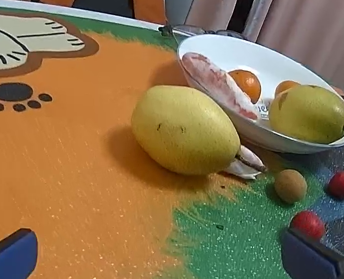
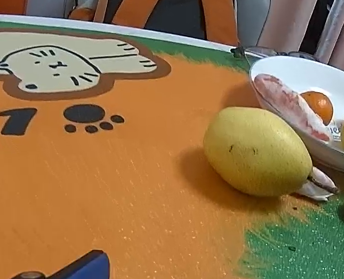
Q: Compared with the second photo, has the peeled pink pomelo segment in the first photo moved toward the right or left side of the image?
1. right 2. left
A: 2
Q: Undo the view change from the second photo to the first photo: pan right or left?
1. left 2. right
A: 1
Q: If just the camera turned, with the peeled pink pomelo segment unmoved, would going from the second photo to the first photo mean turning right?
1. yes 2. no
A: 1
